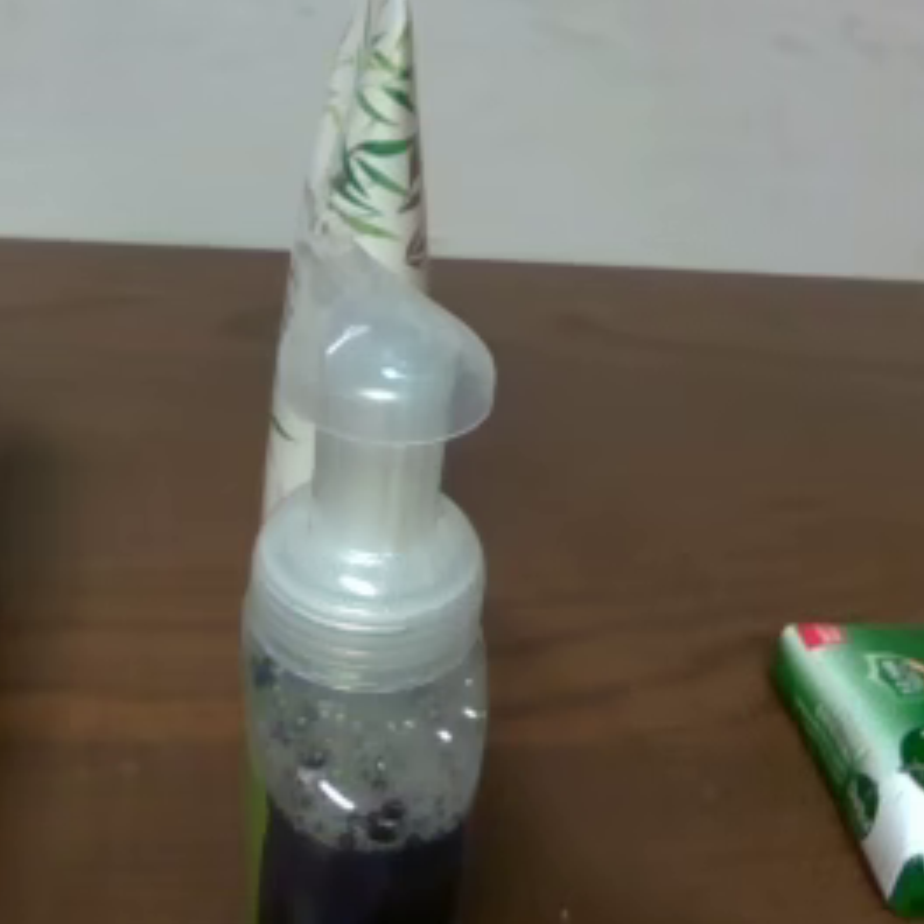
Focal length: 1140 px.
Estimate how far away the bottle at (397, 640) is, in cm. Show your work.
True size ≈ 4.1 cm
Edge pixels: (245, 637), (480, 642)
Size in pixels = sqrt((480 - 245)^2 + (642 - 637)^2) = 235 px
Distance from the camera = focal length * true size / size in pixels = 1140 * 4.1 / 235 = 19.9 cm
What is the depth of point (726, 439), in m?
0.49
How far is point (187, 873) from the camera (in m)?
0.28
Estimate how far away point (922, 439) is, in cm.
50.0
